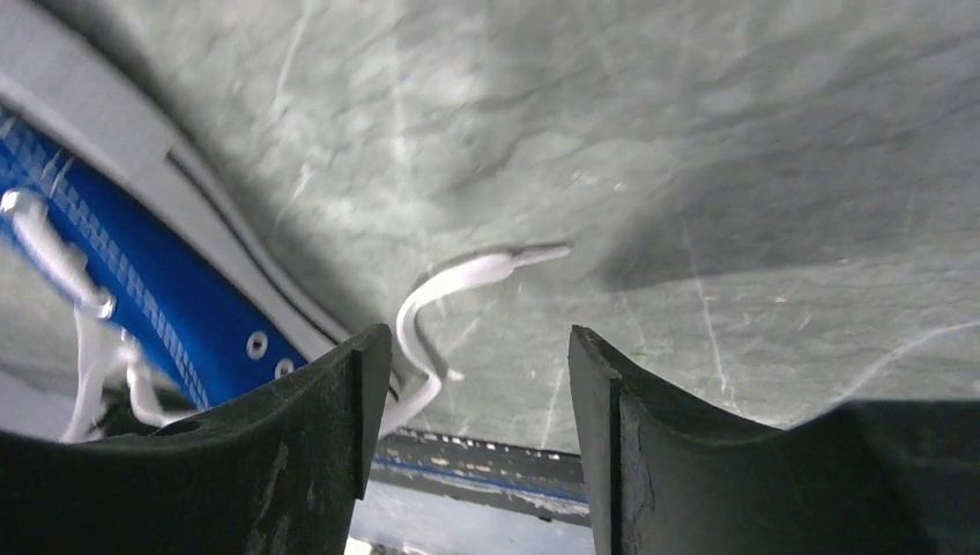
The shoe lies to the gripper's left.
